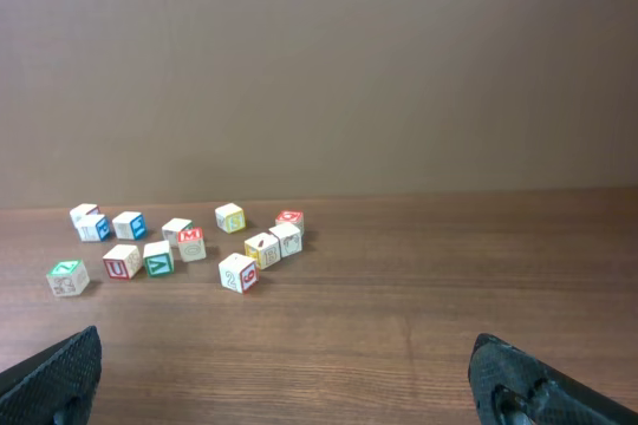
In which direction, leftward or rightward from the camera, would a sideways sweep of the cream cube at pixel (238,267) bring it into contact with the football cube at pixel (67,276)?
leftward
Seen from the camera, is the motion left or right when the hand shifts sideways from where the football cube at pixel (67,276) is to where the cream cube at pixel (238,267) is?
right
